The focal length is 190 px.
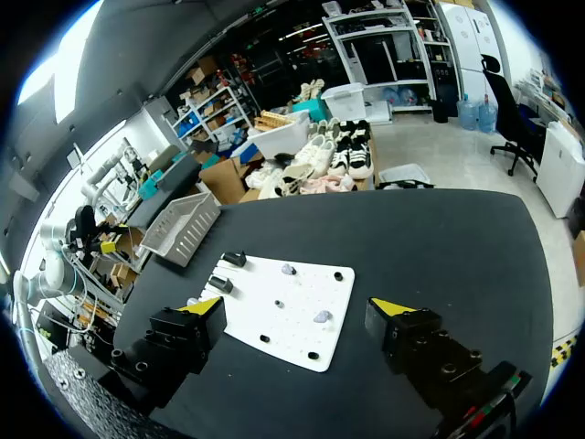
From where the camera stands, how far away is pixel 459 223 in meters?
0.24

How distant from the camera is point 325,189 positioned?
0.71m

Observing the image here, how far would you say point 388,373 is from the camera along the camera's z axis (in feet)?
0.54

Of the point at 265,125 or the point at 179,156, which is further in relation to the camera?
the point at 179,156

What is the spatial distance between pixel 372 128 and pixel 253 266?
2648mm

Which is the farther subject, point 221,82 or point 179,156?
point 179,156

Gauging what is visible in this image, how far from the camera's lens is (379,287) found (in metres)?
0.25

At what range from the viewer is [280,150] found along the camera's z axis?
1.24 meters

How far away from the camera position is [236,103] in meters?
2.80

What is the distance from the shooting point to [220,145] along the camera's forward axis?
337.7cm

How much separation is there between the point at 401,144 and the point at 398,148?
0.10m

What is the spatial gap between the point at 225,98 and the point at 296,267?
12.698 ft

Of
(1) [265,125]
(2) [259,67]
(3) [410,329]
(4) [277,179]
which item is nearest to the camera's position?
(3) [410,329]

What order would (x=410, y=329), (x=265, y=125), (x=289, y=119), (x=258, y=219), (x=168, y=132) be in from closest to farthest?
1. (x=410, y=329)
2. (x=258, y=219)
3. (x=289, y=119)
4. (x=265, y=125)
5. (x=168, y=132)

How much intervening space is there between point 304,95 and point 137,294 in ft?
5.38

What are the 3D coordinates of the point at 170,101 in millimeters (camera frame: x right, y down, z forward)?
(-3292, -3338, 3399)

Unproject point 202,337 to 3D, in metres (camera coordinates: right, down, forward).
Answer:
(-0.042, 0.047, 0.068)

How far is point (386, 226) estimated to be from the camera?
309mm

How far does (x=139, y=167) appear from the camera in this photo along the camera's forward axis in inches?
43.31

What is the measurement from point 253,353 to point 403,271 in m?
0.26

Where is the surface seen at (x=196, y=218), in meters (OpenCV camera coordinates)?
(-0.291, -0.034, 0.510)

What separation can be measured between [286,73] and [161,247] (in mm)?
3558

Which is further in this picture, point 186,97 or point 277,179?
point 186,97
